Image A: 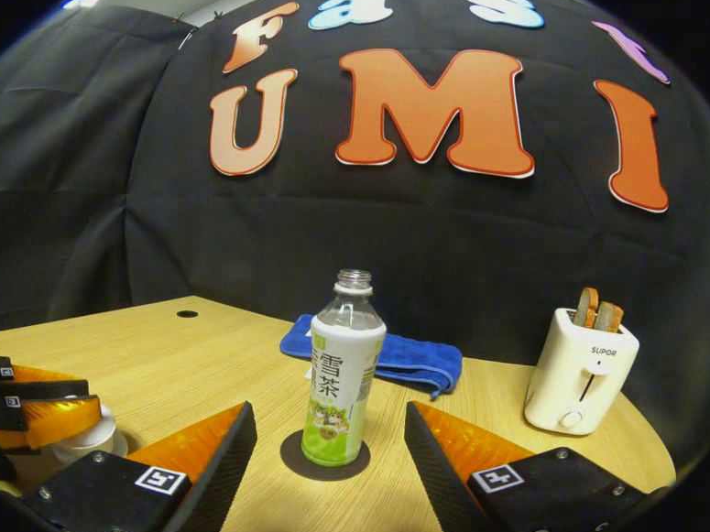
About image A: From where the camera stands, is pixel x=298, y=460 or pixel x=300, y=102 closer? pixel x=298, y=460
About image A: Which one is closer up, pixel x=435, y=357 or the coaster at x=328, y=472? the coaster at x=328, y=472
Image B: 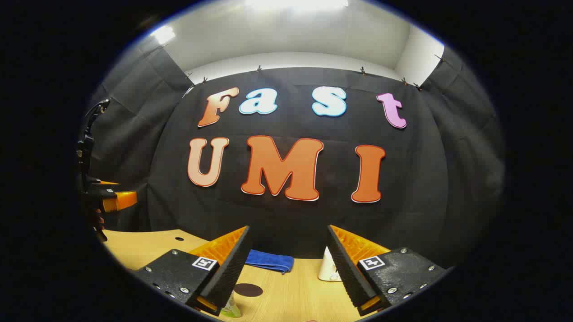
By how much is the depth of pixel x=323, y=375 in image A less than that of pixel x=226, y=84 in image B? 0.664m
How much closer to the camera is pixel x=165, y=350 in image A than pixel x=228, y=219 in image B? 0.198m
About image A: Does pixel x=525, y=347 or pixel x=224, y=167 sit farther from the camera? pixel x=224, y=167
